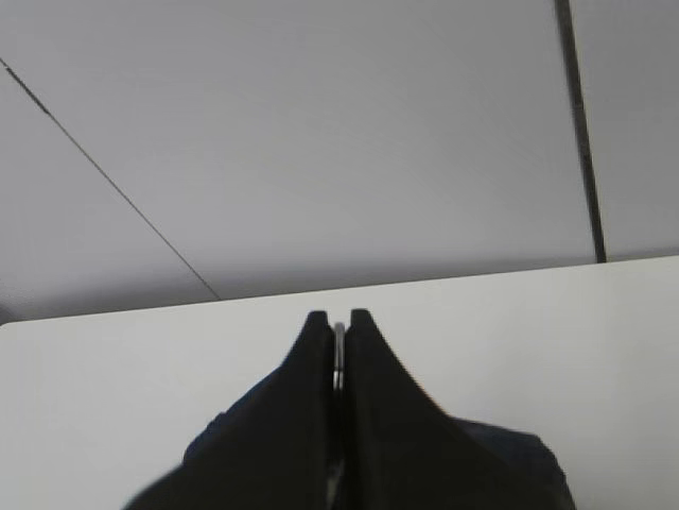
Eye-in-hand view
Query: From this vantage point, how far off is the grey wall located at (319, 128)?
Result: 15.3 in
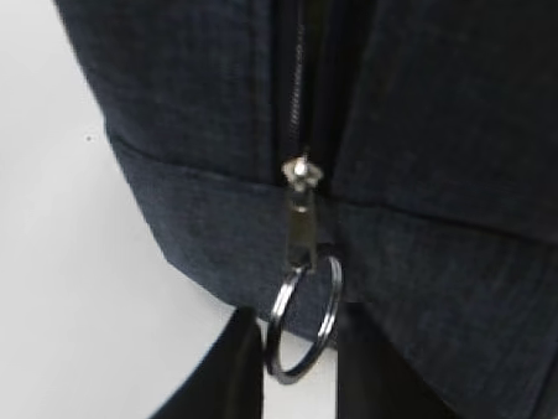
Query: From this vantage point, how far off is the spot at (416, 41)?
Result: 3.0 in
